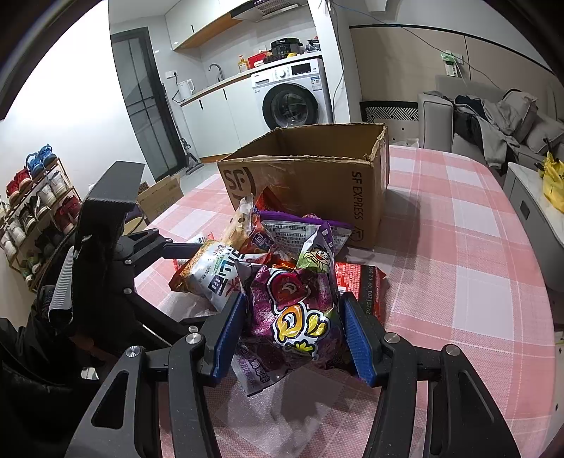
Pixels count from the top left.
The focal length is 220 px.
Input: Please give distance of the purple snack bag at <296, 313> from the point at <458, 253>. [metres] Tell me briefly.
Output: About 0.232 m, straight-line.
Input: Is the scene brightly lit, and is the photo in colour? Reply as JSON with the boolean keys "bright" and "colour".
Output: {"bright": true, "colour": true}
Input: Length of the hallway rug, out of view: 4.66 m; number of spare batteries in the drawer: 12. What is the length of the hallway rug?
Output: 4.66 m
Input: distance from camera to the spot at pixel <320, 141>? [metres] Answer in a sentence.
Output: Its depth is about 0.351 m.
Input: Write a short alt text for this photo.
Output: A black robot gripper reaches towards a pile of snack packets on a checked tablecloth in a home.
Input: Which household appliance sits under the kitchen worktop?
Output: A white front-loading washing machine is under the worktop.
